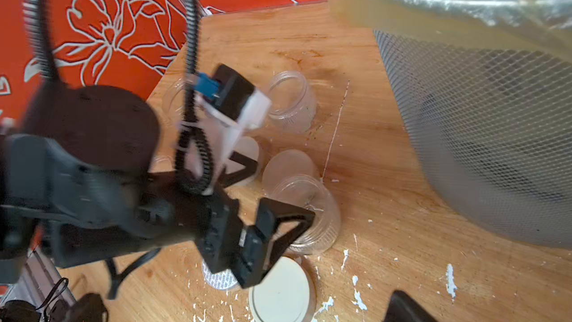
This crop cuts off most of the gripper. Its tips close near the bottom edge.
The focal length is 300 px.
How far do the arm's fingertips sit from the lid at <282, 301>? around 300 millimeters
